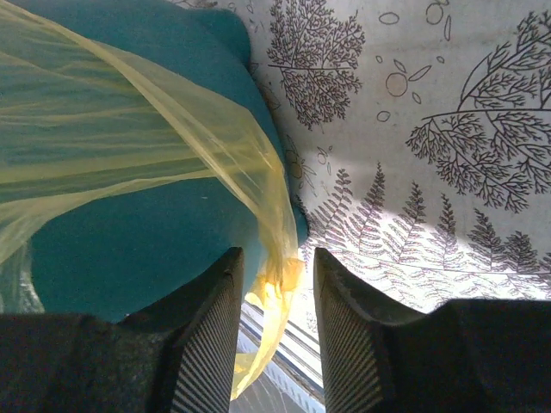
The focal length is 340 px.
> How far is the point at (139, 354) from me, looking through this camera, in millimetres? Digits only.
48
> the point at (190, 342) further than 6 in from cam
no
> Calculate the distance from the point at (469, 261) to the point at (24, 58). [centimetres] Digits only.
16.9
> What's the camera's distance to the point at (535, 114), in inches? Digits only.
3.8
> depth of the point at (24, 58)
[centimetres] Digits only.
9.7
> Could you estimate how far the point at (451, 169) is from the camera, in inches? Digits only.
4.8
